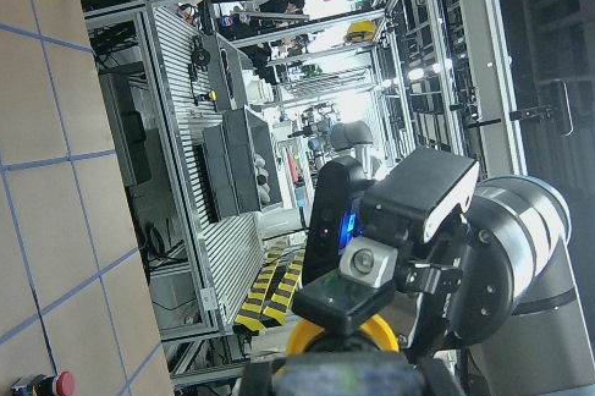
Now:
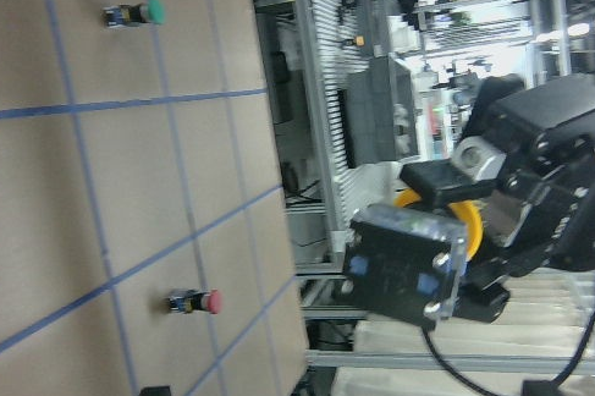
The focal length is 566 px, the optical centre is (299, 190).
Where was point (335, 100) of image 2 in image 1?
[193, 156]
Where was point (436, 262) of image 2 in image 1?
moved
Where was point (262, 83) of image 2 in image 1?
[110, 144]
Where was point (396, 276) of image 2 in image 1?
moved
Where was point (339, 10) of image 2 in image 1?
[190, 67]
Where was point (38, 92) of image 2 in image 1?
out of view
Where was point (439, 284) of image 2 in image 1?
moved
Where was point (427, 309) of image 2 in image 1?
moved
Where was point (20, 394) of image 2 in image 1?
out of view
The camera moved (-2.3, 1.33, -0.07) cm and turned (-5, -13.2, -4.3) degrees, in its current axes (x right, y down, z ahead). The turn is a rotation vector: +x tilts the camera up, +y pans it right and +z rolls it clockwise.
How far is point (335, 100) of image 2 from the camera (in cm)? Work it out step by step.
Same point in image 1: (193, 156)
Lens distortion: small
With the camera's turn undone = (193, 156) rotated by (5, 13.2, 4.3) degrees = (329, 104)
Shift in x = 329 − 335 = -6 px, too small to triangulate
Estimated depth ≈ 217.8 cm
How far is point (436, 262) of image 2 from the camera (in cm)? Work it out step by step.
Same point in image 1: it moved, so can't triangulate
Estimated depth ≈ 30.1 cm
